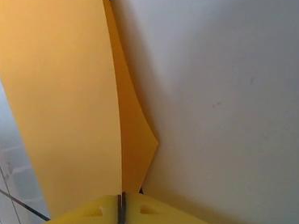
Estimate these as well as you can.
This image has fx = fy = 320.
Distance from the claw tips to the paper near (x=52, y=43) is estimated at 6.4 cm.
